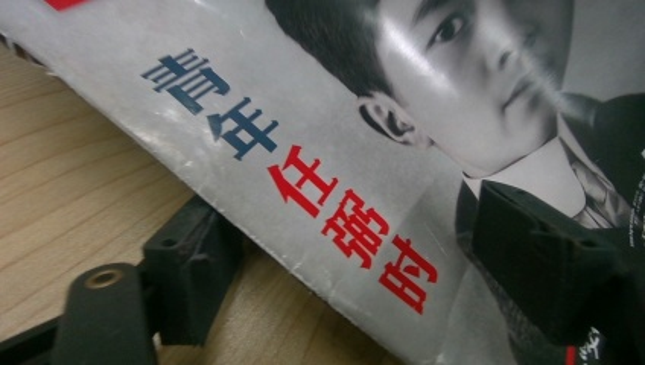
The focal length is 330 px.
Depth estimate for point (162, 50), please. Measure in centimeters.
About 8.2 centimeters.
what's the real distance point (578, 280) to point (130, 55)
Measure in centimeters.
About 10.5 centimeters.
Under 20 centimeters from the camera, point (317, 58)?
Yep.
